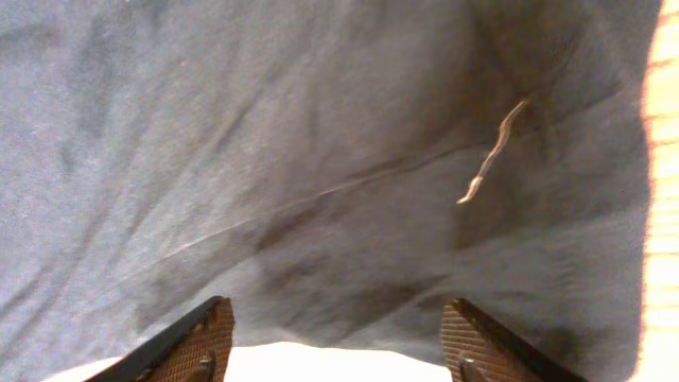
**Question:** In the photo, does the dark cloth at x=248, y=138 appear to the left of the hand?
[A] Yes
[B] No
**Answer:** [A]

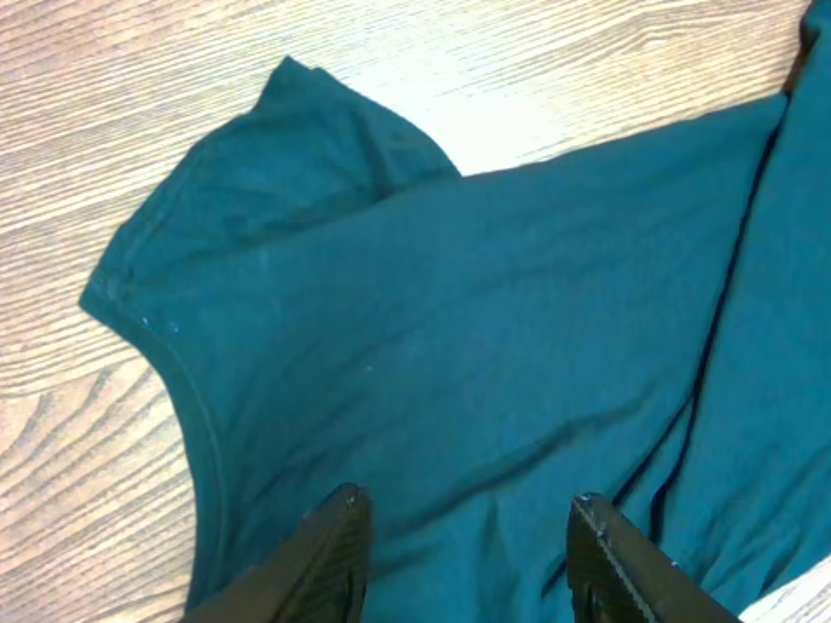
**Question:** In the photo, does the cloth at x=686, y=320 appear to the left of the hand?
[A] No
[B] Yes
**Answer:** [A]

